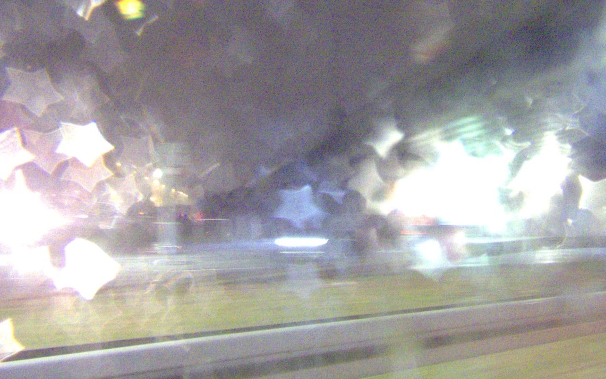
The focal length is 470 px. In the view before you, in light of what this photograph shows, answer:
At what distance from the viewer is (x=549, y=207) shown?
3149 centimetres

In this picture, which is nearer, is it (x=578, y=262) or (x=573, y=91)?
(x=573, y=91)

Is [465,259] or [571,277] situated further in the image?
[465,259]

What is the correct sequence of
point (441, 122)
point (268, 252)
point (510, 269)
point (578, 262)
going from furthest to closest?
1. point (441, 122)
2. point (268, 252)
3. point (578, 262)
4. point (510, 269)

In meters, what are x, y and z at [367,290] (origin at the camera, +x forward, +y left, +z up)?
(7.72, -1.09, -1.64)

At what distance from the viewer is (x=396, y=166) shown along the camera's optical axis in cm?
2723

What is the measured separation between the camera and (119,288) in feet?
23.8

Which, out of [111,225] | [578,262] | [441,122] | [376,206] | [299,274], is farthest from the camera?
[111,225]

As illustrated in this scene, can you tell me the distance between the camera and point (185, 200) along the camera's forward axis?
53.6 meters

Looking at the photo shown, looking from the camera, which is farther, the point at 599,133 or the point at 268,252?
the point at 268,252

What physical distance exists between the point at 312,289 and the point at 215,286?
1573mm

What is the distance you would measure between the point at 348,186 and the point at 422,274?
63.4 m

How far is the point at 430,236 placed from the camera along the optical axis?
1537cm

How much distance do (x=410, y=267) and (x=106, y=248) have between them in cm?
1003

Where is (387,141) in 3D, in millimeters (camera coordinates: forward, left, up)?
(25170, -4642, 2507)

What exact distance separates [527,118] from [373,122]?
34.2 feet

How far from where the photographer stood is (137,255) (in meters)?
13.0

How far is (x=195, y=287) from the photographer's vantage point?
7.52 meters

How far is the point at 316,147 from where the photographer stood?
3804cm

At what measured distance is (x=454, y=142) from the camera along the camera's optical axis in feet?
82.9

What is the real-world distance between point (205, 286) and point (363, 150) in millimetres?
23092

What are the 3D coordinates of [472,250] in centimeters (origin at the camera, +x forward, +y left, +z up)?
(1039, -389, -134)

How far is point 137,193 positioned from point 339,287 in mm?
52281
